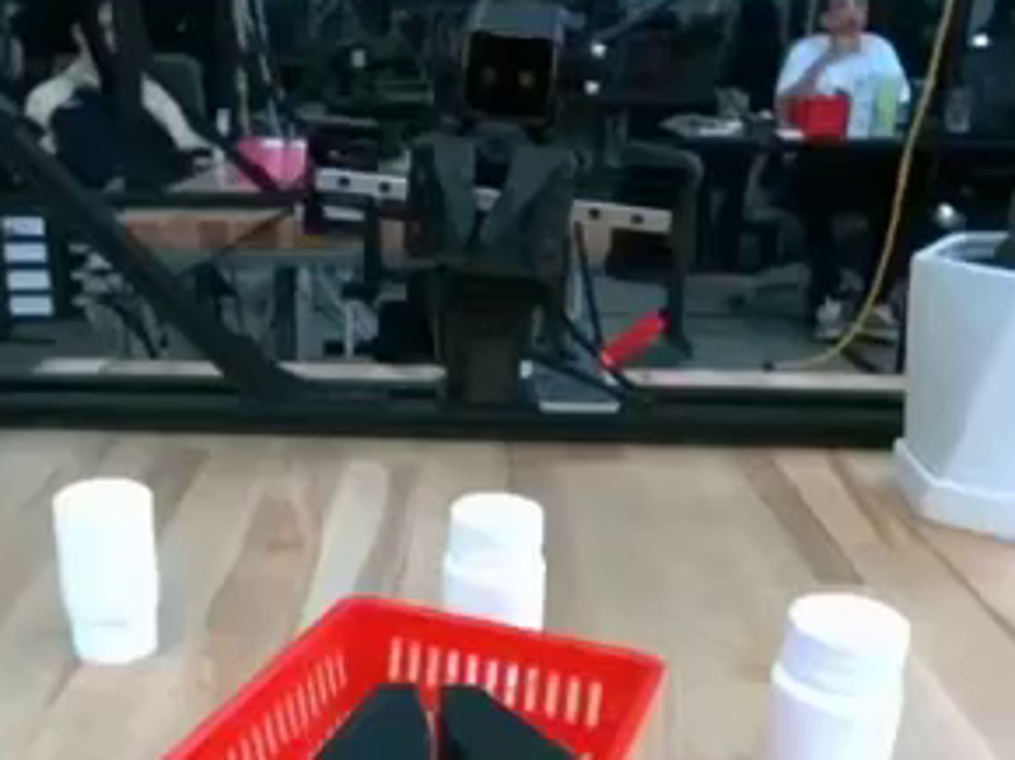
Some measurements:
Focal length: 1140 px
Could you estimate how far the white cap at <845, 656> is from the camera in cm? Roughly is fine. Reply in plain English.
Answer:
The camera is 35 cm from the white cap at <845, 656>.
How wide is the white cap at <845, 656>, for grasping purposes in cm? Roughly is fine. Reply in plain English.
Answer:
I'd say 3 cm.
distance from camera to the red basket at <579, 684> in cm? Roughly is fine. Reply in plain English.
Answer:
That's 35 cm.
